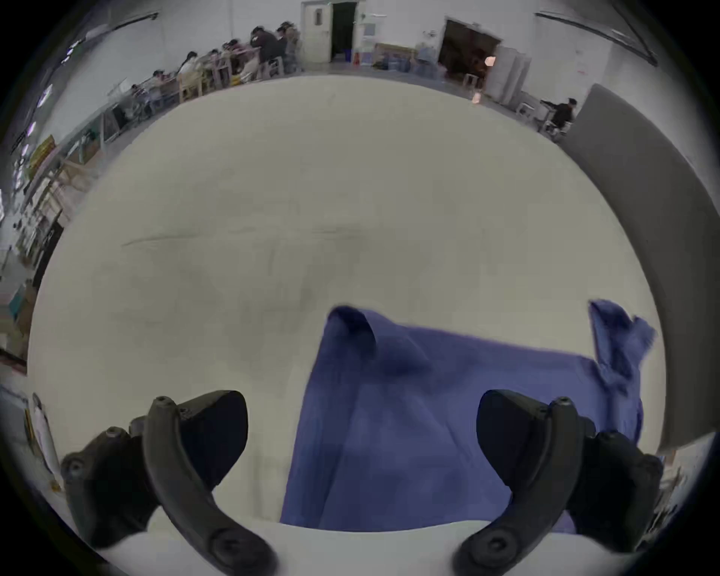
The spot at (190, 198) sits 17.9cm from the camera.
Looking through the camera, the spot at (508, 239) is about 18.6cm away.
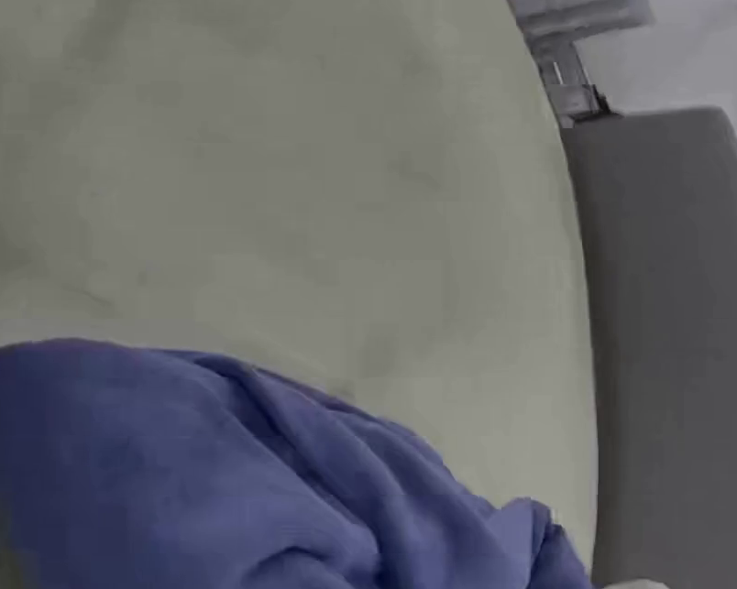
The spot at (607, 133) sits 137.3cm from the camera.
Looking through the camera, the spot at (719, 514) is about 82.3cm away.
